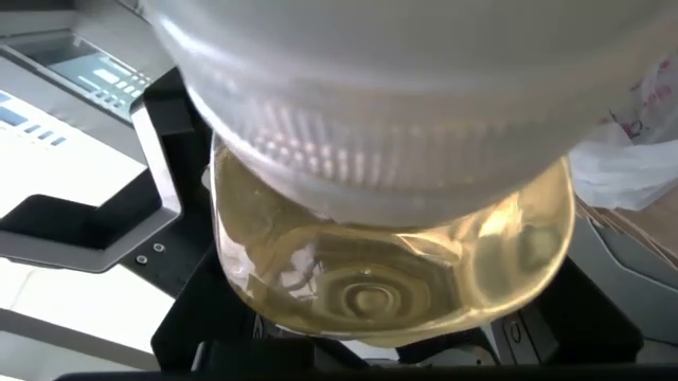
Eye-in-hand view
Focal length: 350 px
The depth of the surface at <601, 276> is 1055 millimetres.
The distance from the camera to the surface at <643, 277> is 960 millimetres.
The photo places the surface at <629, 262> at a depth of 1003 millimetres.
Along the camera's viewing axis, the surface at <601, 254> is 1082 millimetres out.
